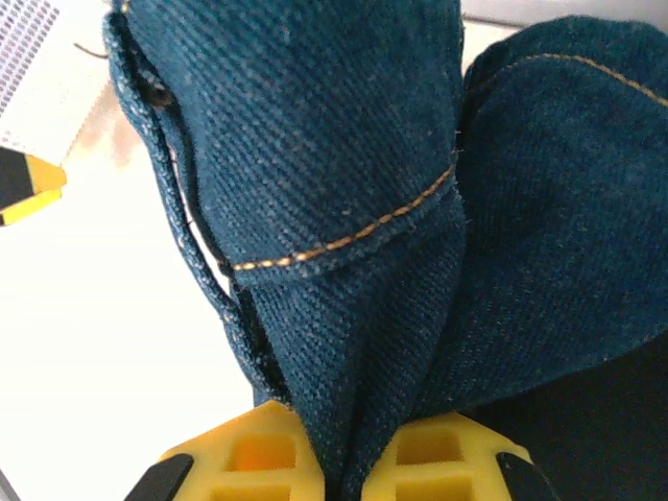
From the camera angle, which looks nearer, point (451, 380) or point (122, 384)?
point (451, 380)

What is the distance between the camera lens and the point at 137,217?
0.522 metres

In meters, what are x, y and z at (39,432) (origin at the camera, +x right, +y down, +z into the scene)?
(-0.375, 0.226, 0.516)

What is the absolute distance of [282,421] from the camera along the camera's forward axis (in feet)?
0.242

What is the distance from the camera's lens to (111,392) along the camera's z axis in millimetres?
479

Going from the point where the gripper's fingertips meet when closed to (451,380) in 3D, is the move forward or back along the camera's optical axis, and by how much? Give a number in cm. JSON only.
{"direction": "back", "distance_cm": 2.4}

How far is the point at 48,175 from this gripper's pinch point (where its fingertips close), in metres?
0.384

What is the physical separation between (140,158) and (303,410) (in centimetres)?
56.3

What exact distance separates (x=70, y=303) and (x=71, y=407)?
0.133 meters

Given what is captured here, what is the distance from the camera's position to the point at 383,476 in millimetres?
59

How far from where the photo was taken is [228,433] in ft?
0.229

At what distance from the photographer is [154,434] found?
0.440 metres

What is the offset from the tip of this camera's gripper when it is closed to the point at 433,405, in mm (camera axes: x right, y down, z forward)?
(16, -9, -23)

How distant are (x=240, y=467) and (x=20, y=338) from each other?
66.5cm

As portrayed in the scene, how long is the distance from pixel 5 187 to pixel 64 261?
0.257 m

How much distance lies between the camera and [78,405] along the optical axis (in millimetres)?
497

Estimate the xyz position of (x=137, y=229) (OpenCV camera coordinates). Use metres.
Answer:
(-0.249, -0.033, 0.517)

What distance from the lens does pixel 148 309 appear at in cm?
48.1

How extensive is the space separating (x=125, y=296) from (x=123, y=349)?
2.47 inches

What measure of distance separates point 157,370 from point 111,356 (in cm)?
7.8

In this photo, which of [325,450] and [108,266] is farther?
[108,266]

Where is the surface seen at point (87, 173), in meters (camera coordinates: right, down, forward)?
(-0.354, -0.117, 0.584)

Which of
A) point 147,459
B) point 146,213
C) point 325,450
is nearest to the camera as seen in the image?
point 325,450

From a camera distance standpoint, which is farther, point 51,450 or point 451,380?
point 51,450

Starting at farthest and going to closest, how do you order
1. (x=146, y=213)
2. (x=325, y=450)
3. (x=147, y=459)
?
(x=146, y=213) > (x=147, y=459) > (x=325, y=450)

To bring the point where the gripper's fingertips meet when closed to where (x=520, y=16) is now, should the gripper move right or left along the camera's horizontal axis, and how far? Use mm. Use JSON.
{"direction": "right", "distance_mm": 167}

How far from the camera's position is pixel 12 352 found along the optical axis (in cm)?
57.2
